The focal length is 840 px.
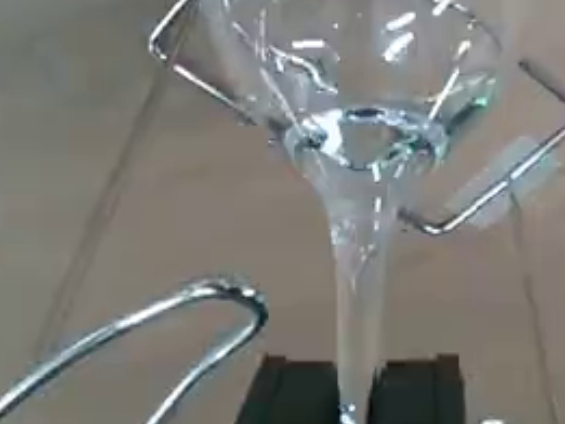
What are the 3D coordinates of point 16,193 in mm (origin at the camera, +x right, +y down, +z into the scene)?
(-147, -12, 499)

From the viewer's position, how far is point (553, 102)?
42.0 centimetres

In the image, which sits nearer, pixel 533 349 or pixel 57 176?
pixel 57 176

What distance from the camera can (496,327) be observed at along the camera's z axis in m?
0.540

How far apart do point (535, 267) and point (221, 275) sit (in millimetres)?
192

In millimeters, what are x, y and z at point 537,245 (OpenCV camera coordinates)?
(152, 21, 489)

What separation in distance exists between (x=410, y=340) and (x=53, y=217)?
0.769 feet

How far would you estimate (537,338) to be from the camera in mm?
545

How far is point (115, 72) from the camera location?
1.434 feet

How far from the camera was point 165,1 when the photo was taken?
40.6 centimetres

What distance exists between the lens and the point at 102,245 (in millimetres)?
521

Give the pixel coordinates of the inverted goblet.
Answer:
(353, 20)

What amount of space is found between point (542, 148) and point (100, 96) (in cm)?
23.5

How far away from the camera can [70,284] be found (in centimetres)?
54.6

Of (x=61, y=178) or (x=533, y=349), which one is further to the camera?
(x=533, y=349)

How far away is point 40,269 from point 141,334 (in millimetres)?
79

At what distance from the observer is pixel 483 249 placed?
49.5 centimetres
